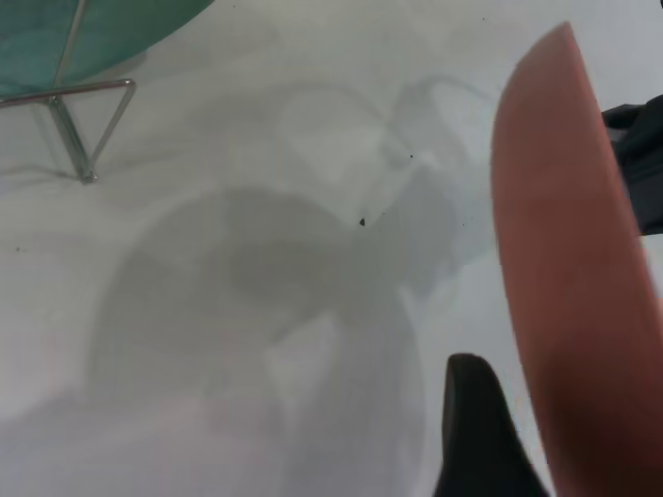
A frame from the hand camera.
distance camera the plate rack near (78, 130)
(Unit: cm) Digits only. 29.8
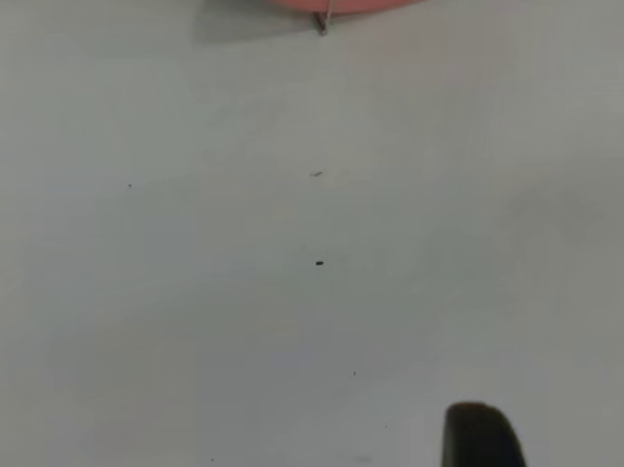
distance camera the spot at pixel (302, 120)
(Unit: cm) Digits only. 51.5
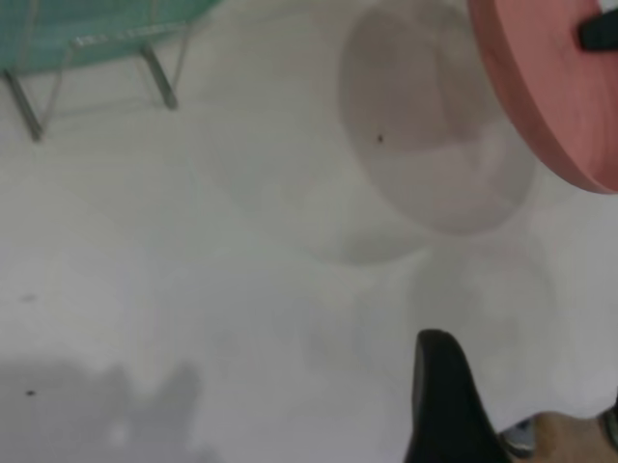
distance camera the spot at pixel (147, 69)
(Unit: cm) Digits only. 39.1
